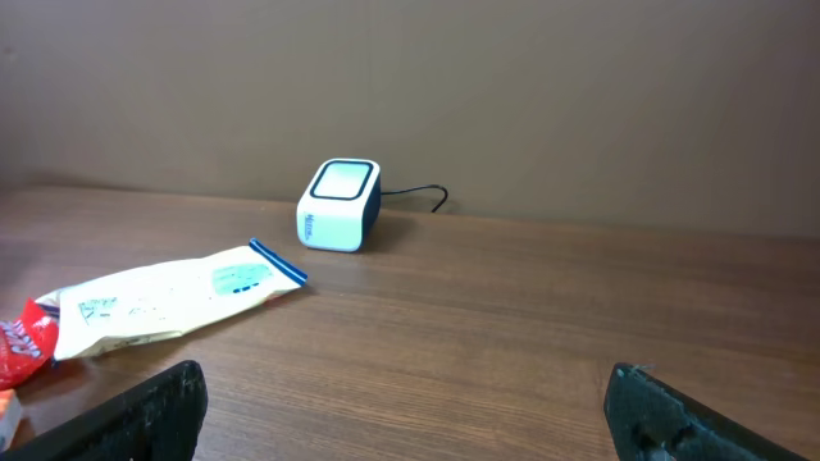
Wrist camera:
The axial distance from the jaws to the white pouch is 23.9 centimeters.
With the gripper as reference, the white pouch sits to the left.
In the photo, the red snack bag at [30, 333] is found to the left of the gripper.
Along the tool axis, the red snack bag sits beyond the tool tip by 21.9 centimeters.
